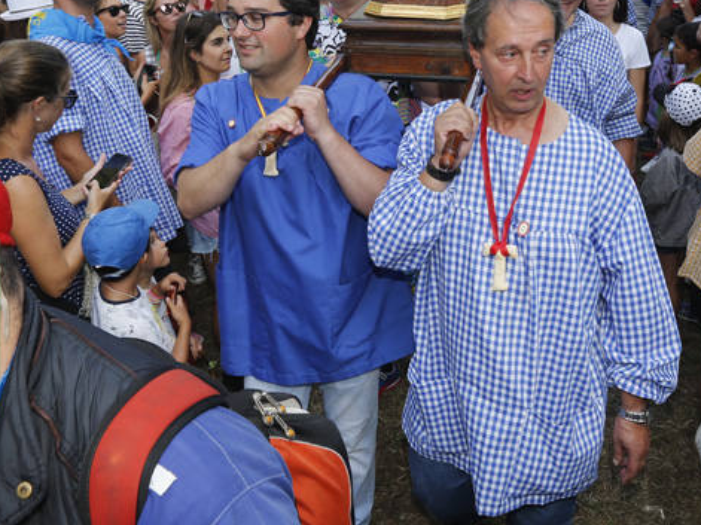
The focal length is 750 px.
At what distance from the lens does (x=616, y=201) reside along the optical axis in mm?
2288

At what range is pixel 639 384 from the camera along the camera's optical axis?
7.83ft

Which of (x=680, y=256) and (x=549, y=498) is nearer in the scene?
(x=549, y=498)

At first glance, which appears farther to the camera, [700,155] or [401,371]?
[401,371]

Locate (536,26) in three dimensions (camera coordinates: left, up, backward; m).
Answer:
(-0.57, 0.72, -2.16)

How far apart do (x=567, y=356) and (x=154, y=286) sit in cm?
166

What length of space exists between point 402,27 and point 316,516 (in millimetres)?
2855

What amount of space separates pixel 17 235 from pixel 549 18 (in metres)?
2.04

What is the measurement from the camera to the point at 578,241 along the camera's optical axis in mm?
2290

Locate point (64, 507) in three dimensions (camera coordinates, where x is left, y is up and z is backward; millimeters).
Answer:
(434, -368, -1265)

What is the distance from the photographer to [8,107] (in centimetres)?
312

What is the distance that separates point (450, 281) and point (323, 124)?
69 cm

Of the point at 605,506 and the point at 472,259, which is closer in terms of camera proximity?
the point at 472,259

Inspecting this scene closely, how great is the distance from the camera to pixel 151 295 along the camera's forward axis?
305 centimetres

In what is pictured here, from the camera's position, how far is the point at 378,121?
110 inches

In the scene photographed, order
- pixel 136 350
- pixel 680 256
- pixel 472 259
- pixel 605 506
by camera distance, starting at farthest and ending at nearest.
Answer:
pixel 680 256, pixel 605 506, pixel 472 259, pixel 136 350

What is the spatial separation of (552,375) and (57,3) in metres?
3.75

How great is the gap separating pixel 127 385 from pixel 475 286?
136 centimetres

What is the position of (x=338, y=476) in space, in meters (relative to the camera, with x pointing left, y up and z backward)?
(0.01, -0.40, -1.49)

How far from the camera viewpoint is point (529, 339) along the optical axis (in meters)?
2.38

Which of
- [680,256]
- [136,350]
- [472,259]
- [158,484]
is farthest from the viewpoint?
[680,256]

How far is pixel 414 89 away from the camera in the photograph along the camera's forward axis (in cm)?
482

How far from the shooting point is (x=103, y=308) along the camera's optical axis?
2868 millimetres
